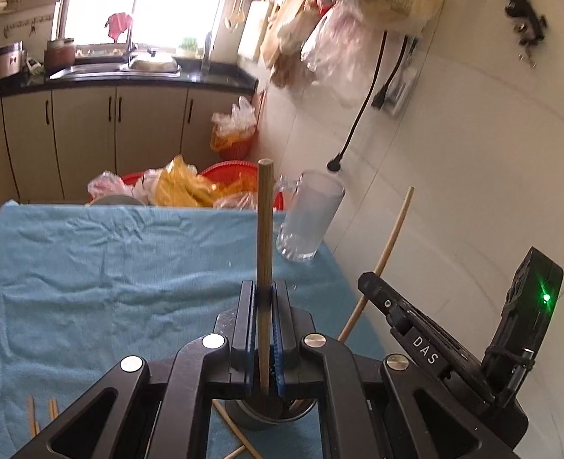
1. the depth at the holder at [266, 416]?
That's 192 millimeters.
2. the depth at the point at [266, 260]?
That's 122 millimeters.
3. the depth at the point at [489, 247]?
That's 333 millimeters.
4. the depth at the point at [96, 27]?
That's 1040 millimeters.
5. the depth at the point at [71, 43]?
That's 896 millimeters.
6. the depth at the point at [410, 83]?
That's 436 millimeters.
